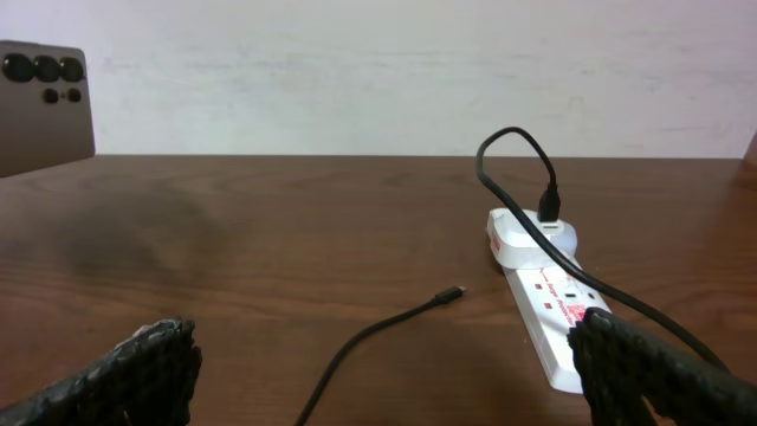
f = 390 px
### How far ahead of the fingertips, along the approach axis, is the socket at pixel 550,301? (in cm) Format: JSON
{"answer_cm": 17.8}

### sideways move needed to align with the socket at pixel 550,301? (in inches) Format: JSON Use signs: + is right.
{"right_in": 5.5}

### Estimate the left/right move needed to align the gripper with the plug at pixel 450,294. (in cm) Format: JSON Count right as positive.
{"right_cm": 6.5}

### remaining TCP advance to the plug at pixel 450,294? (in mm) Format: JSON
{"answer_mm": 206}

